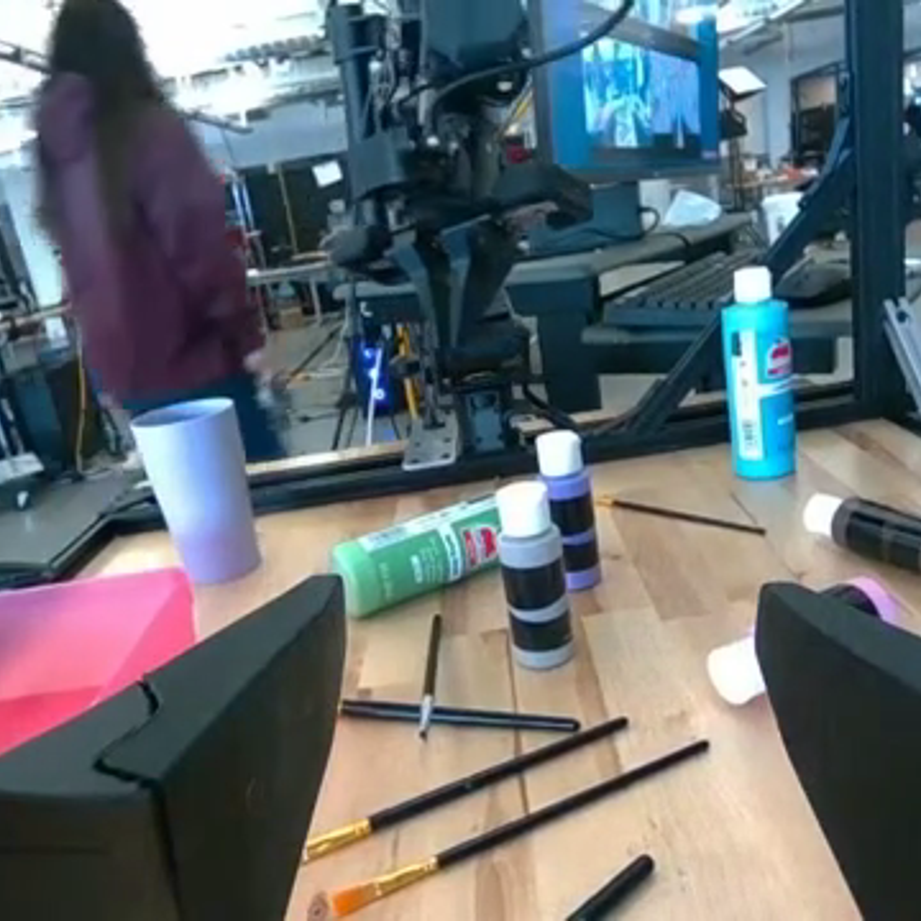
Q1. the green bottle at [428, 551] or the thin paintbrush at [446, 796] closer to fingers
A1. the thin paintbrush

Q2. Still short of the purple bottle at [558, 446] after the jaws advance 100 mm straight ahead?
A2. yes

Q3. How far must the arm move sideways so the gripper is aligned with the purple bottle at [558, 446]?
A3. right by 36 mm

